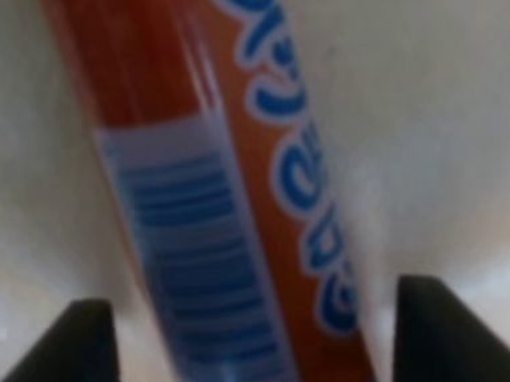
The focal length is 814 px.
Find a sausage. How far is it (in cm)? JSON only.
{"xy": [146, 17], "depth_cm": 8.9}
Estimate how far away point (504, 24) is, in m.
0.12
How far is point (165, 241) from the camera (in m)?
0.10
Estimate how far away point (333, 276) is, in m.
0.11
